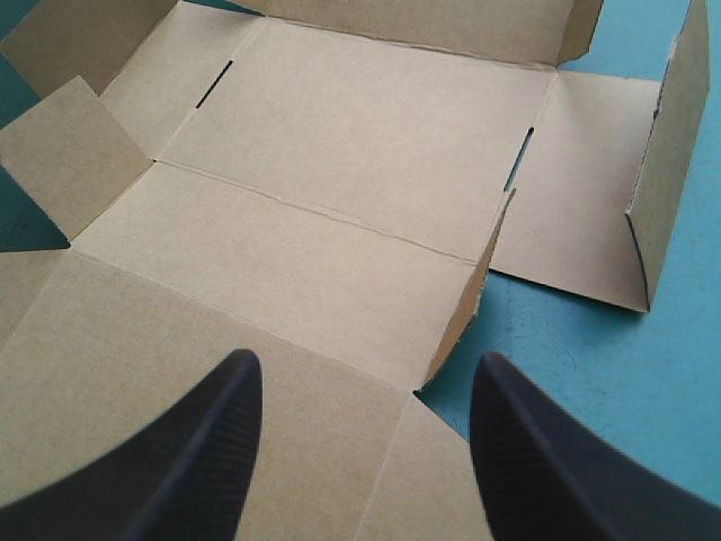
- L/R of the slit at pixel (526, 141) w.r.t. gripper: right
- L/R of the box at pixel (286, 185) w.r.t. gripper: left
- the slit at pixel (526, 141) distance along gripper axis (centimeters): 31
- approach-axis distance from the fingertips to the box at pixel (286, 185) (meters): 0.31
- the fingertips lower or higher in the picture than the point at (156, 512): higher
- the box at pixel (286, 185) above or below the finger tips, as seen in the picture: above
